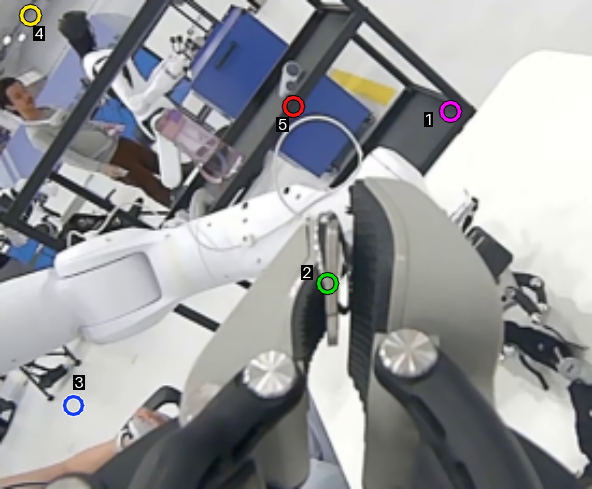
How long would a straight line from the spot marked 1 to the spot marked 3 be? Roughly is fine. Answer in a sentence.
The direct distance between the spot marked 1 and the spot marked 3 works out to 3.4 metres.
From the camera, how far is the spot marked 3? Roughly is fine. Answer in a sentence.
Looking through the camera, the spot marked 3 is about 3.9 metres away.
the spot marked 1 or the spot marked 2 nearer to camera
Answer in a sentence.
In the comparison between the spot marked 1 and the spot marked 2, the closer to the camera is the spot marked 2.
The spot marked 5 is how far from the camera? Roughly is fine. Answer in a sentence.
By my estimate, the spot marked 5 is 1.2 metres from the camera.
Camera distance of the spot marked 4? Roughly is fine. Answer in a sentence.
The distance between the lens and the spot marked 4 is 6.8 metres.
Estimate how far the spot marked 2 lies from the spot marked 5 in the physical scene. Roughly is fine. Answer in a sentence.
The spot marked 5 and the spot marked 2 sit about 1.1 metres from each other.
